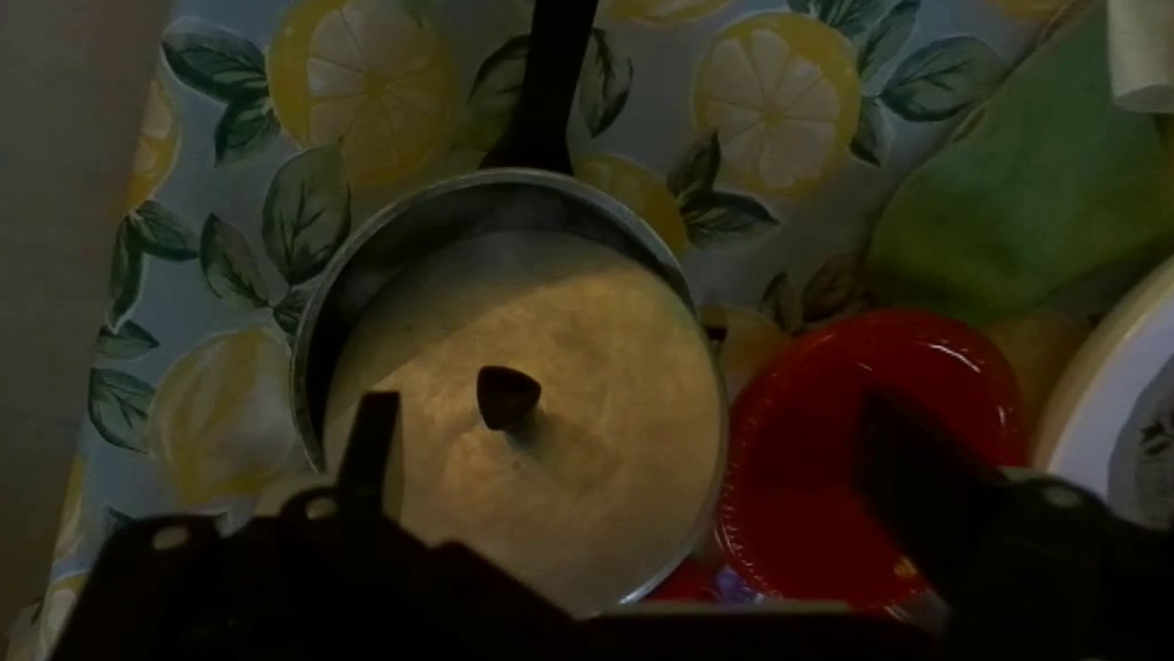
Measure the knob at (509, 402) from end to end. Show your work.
Real size ≈ 2.0 cm
Edge pixels: (509, 368), (509, 429)
Size in pixels = 429 - 368 = 61 px
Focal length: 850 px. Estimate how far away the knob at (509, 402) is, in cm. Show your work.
Depth = focal length * real size / size in pixels = 850 * 2.0 / 61 = 27.9 cm
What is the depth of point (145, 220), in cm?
35.2
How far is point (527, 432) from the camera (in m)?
0.310
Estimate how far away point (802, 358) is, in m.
0.355
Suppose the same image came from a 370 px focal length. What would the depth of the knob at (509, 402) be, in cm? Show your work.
Depth = focal length * real size / size in pixels = 370 * 2.0 / 61 = 12.1 cm
